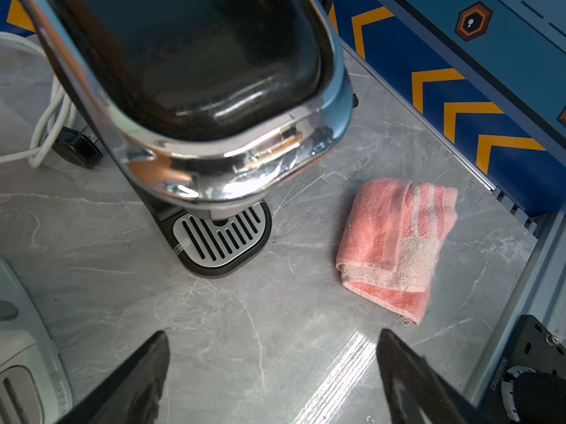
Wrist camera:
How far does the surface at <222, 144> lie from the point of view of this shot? Approx. 7.1 cm
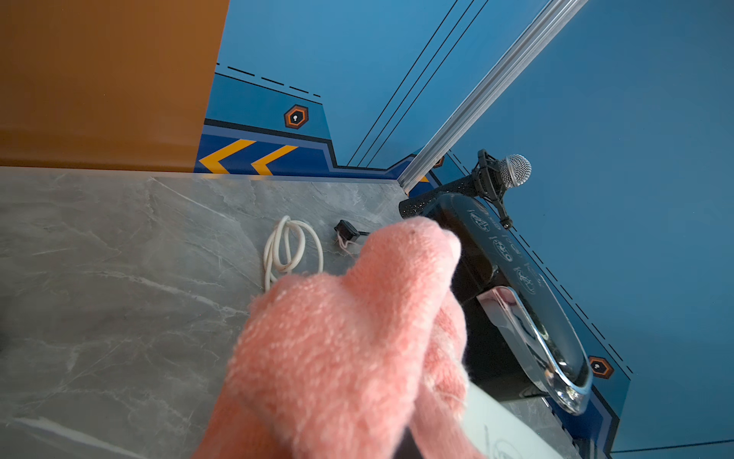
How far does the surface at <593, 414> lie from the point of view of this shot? Approx. 57.1 cm
